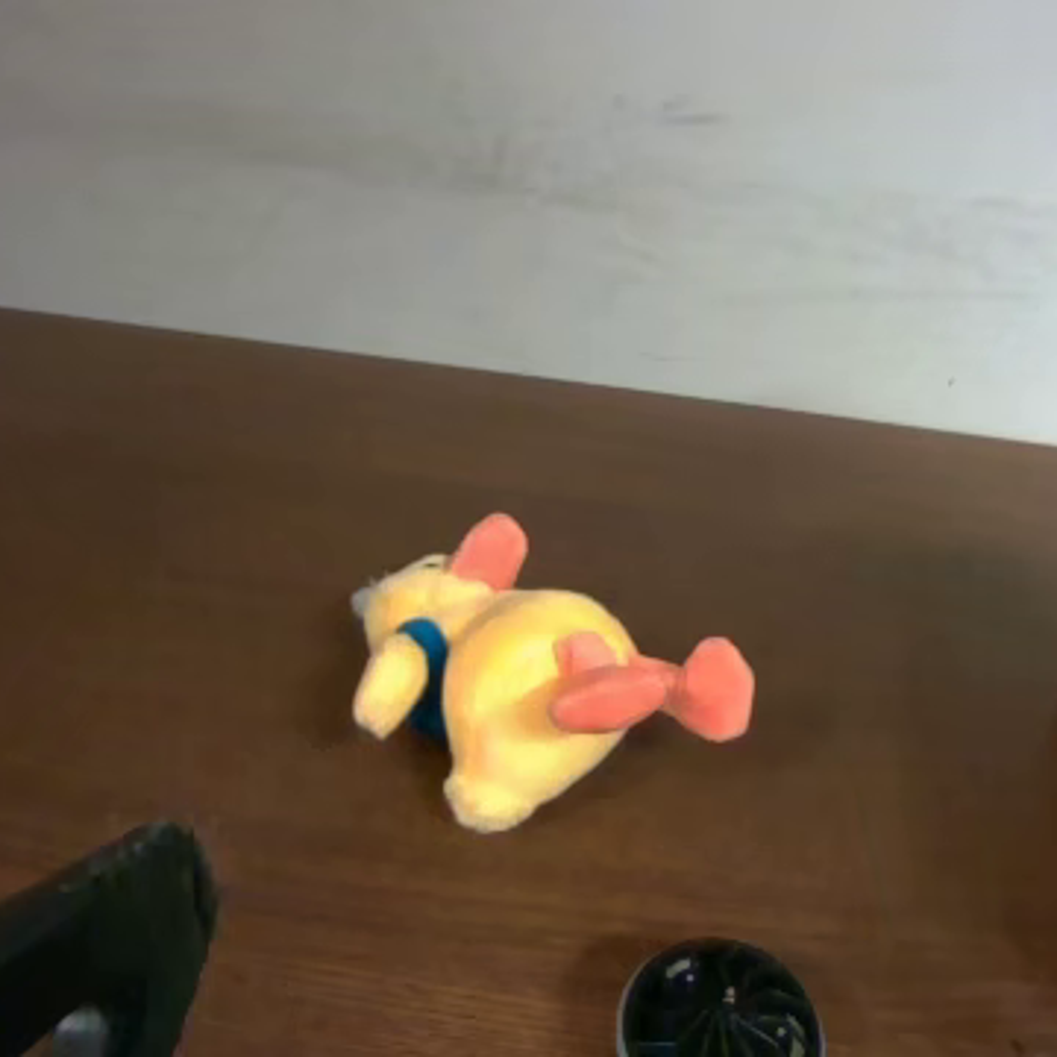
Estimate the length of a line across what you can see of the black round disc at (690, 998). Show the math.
Physical size ≈ 4.8 cm
Edges: (623, 998), (808, 998)
Size in the image = 808 - 623 = 185 px
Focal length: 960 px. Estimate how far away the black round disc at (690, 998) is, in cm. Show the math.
Distance = focal length * physical size / size in the image = 960 * 4.8 / 185 = 24.9 cm
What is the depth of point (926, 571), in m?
0.473
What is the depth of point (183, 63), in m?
0.546
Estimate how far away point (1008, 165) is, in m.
0.535
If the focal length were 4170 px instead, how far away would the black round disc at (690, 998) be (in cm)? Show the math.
Distance = focal length * physical size / size in the image = 4170 * 4.8 / 185 = 108.2 cm
